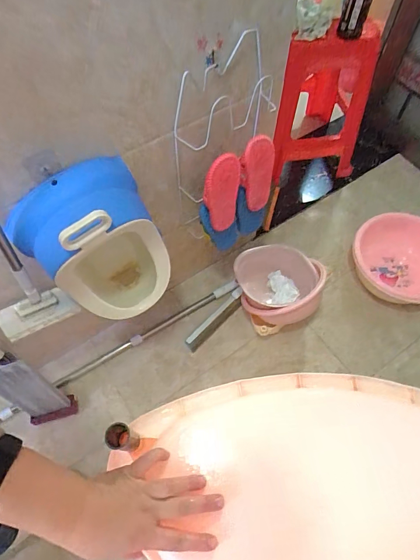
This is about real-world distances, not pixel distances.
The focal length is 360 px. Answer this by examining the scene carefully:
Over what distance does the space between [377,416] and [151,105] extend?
1.969 feet

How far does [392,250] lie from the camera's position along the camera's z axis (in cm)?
105.6

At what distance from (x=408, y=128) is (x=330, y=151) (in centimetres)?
22.9

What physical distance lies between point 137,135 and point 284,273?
1.941 feet

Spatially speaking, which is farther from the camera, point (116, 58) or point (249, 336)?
point (249, 336)

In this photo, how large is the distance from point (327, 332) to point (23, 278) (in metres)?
0.816

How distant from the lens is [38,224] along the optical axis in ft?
2.037

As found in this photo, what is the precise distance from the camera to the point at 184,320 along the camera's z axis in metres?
1.130

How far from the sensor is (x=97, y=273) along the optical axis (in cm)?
83.0

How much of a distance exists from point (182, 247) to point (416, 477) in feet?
2.468

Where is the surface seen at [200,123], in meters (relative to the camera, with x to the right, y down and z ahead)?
(-0.018, -0.312, 0.707)

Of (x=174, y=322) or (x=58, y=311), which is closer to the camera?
(x=58, y=311)

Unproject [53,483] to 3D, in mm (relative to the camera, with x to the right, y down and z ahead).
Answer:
(-154, 200, 350)

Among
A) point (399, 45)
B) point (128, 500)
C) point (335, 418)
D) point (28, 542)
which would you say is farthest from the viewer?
point (399, 45)

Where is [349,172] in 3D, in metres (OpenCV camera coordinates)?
(0.480, -0.368, 1.221)

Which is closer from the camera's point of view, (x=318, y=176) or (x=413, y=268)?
(x=413, y=268)

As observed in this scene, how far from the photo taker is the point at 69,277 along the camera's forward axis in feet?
2.217

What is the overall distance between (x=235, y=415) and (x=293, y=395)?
3.21 inches

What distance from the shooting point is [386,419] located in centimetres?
44.9

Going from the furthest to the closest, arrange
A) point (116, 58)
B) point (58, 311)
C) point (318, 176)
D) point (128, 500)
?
point (318, 176) > point (58, 311) > point (116, 58) > point (128, 500)

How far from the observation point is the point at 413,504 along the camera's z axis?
16.26 inches

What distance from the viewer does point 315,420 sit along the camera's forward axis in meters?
0.468

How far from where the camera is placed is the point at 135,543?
36.3 cm
